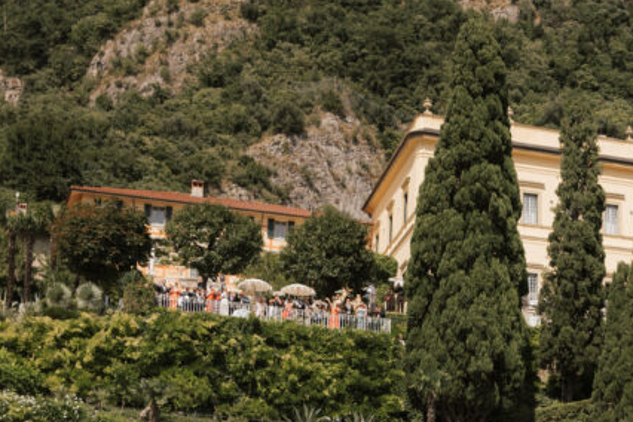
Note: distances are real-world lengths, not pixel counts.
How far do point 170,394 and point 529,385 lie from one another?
11028 mm

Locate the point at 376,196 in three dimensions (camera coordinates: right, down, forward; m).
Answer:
(3.12, -0.71, 57.30)

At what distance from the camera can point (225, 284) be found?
45126 mm

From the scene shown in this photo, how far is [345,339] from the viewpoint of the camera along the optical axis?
32.9 m

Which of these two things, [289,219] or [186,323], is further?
[289,219]

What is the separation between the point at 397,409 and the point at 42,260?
19.6 m

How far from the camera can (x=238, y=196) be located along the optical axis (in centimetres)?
8085

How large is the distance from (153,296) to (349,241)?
13310mm

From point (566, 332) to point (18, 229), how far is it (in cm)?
1908

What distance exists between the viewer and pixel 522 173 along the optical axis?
4658 centimetres

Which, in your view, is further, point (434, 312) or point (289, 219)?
point (289, 219)

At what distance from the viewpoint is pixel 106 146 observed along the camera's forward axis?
3203 inches

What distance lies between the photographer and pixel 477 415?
3065 cm

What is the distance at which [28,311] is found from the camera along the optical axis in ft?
109

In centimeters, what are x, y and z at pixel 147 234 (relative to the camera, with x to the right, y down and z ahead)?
(-659, 95, 4483)

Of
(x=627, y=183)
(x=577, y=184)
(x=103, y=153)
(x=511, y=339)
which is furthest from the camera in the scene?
(x=103, y=153)

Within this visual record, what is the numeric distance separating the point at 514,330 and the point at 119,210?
60.9 feet

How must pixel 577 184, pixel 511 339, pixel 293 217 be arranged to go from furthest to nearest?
pixel 293 217 > pixel 577 184 > pixel 511 339

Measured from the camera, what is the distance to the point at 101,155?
7859 centimetres

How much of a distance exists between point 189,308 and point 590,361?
494 inches

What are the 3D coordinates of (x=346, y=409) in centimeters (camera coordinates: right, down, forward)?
(88, 575, 3207)

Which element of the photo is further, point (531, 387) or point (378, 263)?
point (378, 263)

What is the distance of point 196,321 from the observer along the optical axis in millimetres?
31919
